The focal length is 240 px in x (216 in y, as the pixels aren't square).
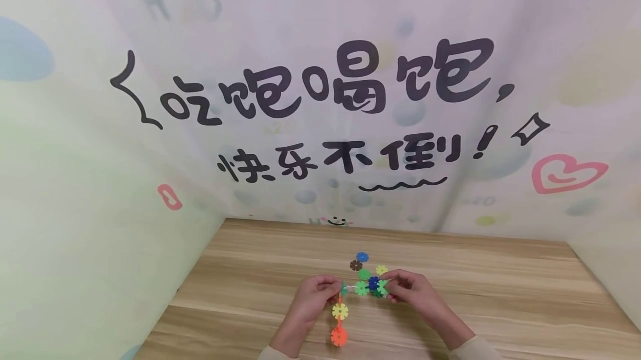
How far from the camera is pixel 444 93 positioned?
40.7cm

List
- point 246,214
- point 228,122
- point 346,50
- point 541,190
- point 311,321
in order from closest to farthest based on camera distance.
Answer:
point 346,50, point 311,321, point 228,122, point 541,190, point 246,214

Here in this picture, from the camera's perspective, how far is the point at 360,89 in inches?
16.94

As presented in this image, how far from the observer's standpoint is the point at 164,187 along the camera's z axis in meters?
0.557

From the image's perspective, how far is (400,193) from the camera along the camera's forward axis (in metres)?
0.596

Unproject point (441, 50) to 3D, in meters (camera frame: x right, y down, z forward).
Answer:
(0.184, -0.218, 0.366)

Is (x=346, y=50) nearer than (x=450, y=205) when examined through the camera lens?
Yes

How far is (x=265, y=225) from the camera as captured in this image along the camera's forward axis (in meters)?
0.781

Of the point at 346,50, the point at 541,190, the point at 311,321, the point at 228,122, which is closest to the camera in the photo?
the point at 346,50

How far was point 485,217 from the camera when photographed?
651 mm

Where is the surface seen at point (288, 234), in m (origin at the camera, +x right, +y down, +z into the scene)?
(-0.102, 0.187, 0.744)

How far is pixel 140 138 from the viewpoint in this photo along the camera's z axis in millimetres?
445

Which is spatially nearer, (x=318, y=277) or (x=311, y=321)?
(x=311, y=321)

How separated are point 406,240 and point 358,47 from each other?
56.4 centimetres

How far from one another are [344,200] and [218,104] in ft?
1.288

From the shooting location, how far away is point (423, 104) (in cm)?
42.7

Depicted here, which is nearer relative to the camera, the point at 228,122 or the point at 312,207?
the point at 228,122

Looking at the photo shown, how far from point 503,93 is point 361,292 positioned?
0.489m

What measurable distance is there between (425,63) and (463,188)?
351 mm

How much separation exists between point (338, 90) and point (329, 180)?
0.805ft

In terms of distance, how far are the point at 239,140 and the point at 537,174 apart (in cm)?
66.6

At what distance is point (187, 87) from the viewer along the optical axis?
0.457m

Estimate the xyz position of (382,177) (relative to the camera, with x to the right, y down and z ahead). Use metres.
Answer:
(0.144, -0.006, 0.569)
